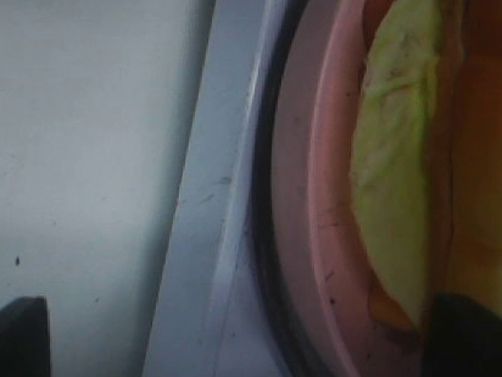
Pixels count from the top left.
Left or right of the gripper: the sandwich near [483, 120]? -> Right.
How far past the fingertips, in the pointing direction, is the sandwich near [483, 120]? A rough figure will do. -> Approx. 8 cm.
